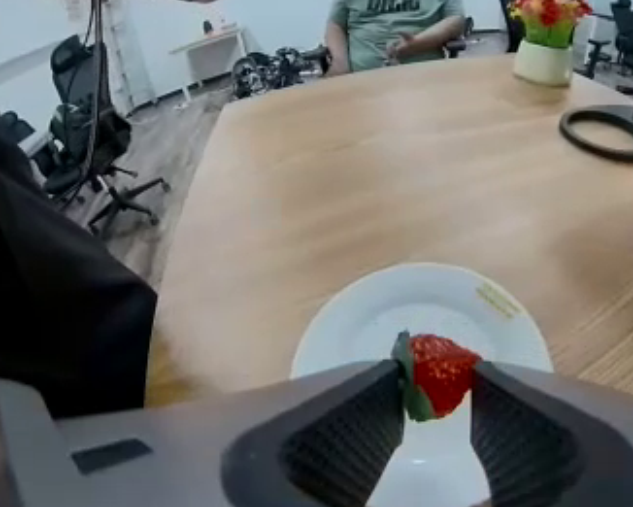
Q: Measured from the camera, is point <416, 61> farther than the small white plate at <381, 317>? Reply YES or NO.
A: YES
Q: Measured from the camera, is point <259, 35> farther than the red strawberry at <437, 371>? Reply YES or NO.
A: YES
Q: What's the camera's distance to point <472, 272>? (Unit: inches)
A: ~7.2in
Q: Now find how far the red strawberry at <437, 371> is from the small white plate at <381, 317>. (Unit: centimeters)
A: ~9.1cm
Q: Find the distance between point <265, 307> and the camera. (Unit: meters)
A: ~0.237m
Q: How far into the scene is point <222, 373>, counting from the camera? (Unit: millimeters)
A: ~212mm
